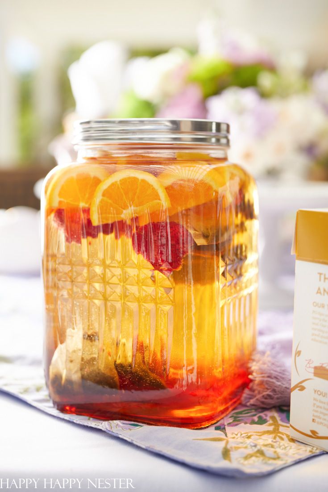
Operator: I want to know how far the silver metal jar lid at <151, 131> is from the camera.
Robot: approx. 66.0 cm
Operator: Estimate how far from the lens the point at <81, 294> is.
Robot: approx. 67.2 cm
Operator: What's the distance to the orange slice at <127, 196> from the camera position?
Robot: approx. 64.6 cm
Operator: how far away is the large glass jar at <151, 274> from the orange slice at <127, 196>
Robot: approx. 6.3 cm
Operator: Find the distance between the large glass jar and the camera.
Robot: approx. 64.4 cm
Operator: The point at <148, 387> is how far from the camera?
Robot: approx. 65.4 cm
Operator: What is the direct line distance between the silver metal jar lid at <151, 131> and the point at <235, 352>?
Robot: approx. 19.7 cm
